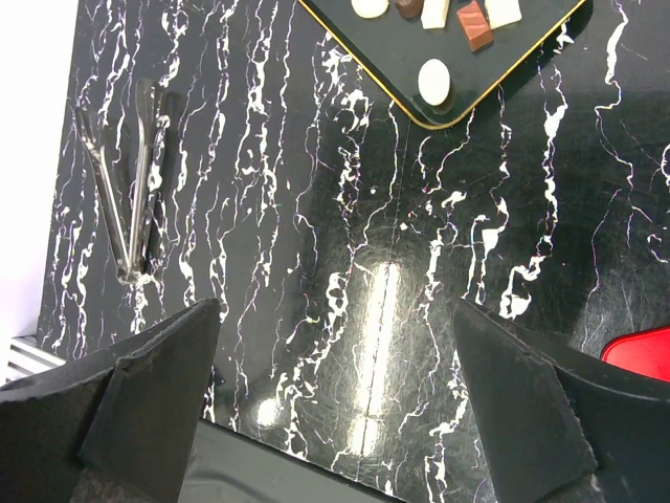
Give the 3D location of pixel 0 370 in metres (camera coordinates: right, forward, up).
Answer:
(-0.584, 0.699, -0.197)

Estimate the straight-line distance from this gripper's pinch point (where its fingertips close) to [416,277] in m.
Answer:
0.25

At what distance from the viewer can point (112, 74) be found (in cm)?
61.1

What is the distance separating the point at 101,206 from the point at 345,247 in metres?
0.41

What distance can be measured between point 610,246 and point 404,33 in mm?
272

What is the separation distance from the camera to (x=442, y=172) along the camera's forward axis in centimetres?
38.1

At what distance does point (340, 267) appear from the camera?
424 millimetres

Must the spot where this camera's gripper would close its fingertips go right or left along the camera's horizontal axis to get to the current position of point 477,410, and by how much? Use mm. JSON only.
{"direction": "right", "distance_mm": 45}

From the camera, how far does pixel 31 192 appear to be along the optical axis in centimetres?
68.9

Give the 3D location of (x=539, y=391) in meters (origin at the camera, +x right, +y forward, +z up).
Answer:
(0.042, 0.086, -0.029)

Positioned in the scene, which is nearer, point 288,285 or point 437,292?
point 437,292

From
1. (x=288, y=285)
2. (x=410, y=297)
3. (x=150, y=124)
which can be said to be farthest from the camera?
(x=150, y=124)

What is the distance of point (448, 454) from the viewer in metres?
0.37

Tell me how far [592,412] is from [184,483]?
1.820ft

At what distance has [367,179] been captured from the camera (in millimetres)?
415

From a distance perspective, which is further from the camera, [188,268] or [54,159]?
[54,159]

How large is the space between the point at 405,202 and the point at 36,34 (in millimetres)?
688

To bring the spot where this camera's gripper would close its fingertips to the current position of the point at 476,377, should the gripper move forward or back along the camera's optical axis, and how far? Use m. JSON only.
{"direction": "back", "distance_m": 0.024}

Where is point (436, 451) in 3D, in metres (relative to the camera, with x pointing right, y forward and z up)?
(0.089, 0.373, -0.178)

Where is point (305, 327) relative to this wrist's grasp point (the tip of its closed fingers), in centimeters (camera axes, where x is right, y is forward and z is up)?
(-3.5, 29.1, -5.7)

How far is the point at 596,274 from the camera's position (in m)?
0.32

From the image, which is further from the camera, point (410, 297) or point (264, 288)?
point (264, 288)

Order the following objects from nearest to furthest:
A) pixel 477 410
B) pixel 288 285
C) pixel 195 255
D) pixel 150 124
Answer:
pixel 477 410 < pixel 288 285 < pixel 195 255 < pixel 150 124

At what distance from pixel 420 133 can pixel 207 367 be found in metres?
0.32

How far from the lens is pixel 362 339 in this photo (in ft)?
1.34

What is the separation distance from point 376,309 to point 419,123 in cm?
18.0

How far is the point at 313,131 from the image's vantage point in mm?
447
